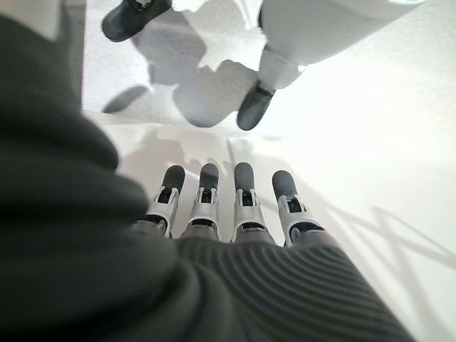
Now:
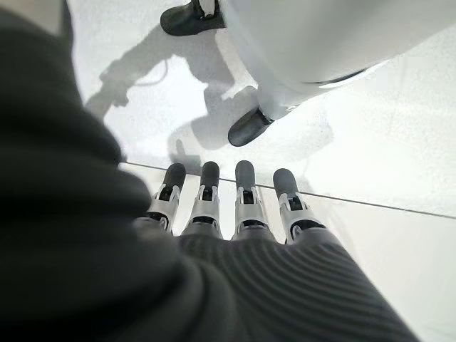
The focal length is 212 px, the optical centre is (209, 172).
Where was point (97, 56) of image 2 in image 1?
out of view
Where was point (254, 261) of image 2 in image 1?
on the gripper
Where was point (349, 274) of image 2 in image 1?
on the gripper
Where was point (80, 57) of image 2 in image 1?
out of view
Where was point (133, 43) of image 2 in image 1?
out of view
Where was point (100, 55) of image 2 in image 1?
out of view
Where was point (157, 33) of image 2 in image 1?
out of view
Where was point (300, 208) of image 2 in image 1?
on the gripper
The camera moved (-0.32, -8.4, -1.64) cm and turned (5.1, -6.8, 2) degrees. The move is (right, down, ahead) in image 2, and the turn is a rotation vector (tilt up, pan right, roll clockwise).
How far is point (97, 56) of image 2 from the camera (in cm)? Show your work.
Match in image 1: out of view, so can't triangulate
Depth ≈ 59.8 cm
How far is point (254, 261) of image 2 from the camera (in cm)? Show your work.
Match in image 1: it moves with the camera, so can't triangulate
Depth ≈ 6.3 cm
